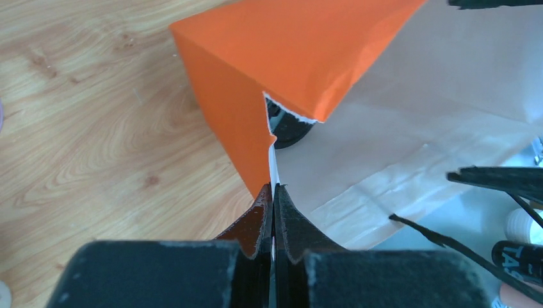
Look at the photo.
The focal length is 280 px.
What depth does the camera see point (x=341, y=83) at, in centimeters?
I'd say 10.1 centimeters.
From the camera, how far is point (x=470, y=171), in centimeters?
Close to 11.0 centimeters.
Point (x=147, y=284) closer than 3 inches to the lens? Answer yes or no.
yes
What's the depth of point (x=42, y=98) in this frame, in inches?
Roughly 11.8 inches.
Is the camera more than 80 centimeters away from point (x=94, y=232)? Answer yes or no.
no
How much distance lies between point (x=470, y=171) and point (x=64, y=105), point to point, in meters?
They're about 0.378 meters apart.
